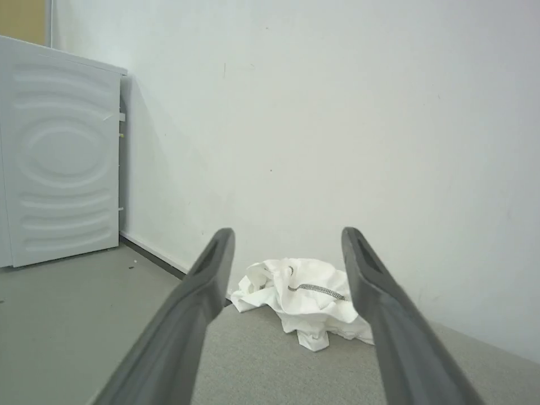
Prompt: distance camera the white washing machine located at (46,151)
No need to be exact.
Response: 116 cm

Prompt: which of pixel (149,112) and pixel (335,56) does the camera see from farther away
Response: Pixel (149,112)

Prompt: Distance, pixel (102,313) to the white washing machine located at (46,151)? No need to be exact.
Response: 67 cm

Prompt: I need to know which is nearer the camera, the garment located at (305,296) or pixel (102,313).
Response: The garment located at (305,296)

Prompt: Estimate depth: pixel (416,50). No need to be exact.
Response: 59 cm

